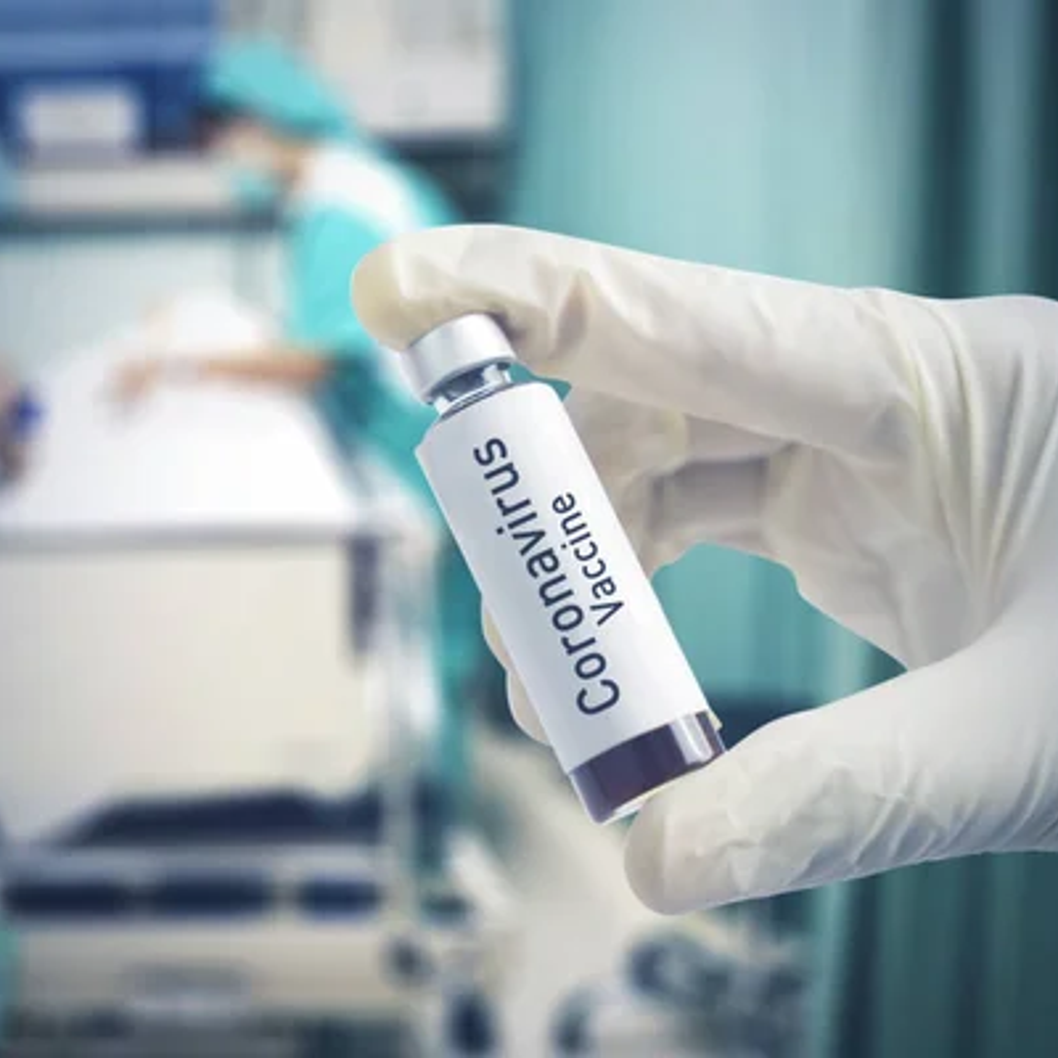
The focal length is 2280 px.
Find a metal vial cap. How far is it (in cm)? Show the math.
Location: (456, 353)
Edges: (408, 374), (503, 331)
Span in the image = √((503 - 408)² + (374 - 331)²) = 104 px
True span ≈ 1.3 cm
Distance from the camera = focal length · true span / span in the image = 2280 · 1.3 / 104 = 28.5 cm
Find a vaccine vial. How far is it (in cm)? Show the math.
Location: (559, 575)
Edges: (443, 326), (659, 786)
Span in the image = √((659 - 443)² + (786 - 326)²) = 508 px
True span ≈ 6.2 cm
Distance from the camera = focal length · true span / span in the image = 2280 · 6.2 / 508 = 27.8 cm
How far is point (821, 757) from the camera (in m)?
0.29
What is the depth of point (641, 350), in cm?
29.6
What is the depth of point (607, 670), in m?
0.28
